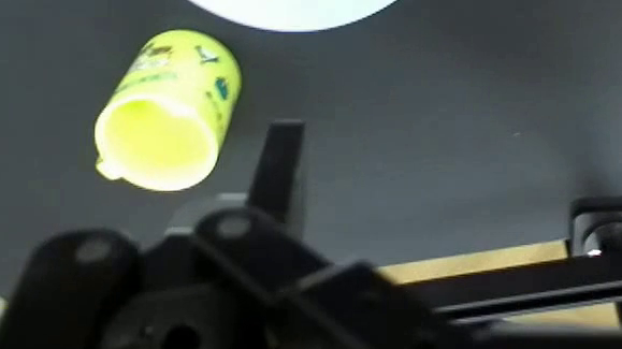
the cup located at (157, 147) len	13 centimeters
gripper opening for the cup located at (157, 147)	8 centimeters
